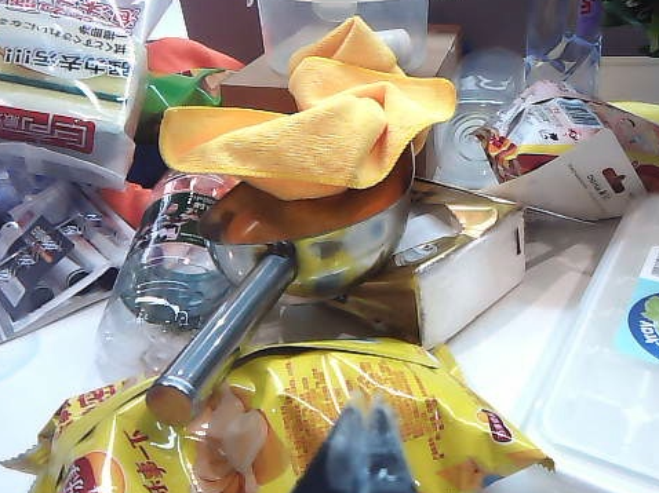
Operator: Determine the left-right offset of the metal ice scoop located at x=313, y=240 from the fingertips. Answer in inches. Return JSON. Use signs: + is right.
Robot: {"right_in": -1.8}
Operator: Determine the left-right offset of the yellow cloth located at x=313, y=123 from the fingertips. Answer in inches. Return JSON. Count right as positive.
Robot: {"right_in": -2.4}
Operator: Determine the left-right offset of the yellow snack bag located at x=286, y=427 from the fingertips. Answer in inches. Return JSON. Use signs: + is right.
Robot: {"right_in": -1.7}
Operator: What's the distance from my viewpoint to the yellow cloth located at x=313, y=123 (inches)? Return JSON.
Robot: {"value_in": 14.8}
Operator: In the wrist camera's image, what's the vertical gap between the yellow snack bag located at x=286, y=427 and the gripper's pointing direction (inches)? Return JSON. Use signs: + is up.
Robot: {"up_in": -4.9}
